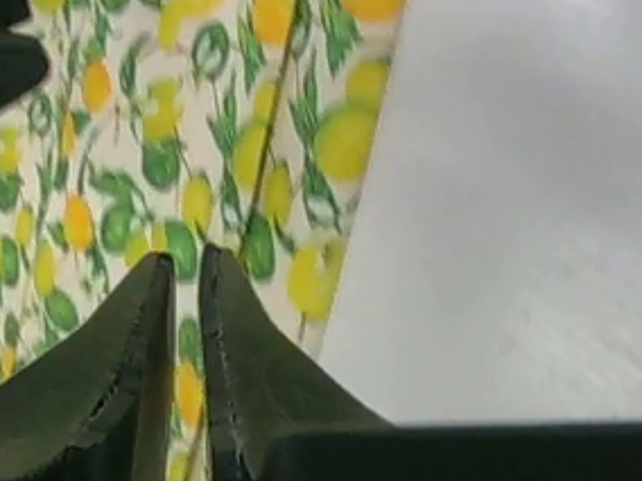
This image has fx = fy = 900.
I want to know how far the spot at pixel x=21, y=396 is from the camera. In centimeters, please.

8.6 cm

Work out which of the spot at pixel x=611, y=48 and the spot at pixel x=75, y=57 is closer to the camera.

the spot at pixel x=611, y=48

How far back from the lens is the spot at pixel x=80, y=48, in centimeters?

35.7 cm

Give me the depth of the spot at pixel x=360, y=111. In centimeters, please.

25.6 cm

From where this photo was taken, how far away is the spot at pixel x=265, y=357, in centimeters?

9.8 cm

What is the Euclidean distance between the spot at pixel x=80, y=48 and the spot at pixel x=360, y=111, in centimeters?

15.6 cm

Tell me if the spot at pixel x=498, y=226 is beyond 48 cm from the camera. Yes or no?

no

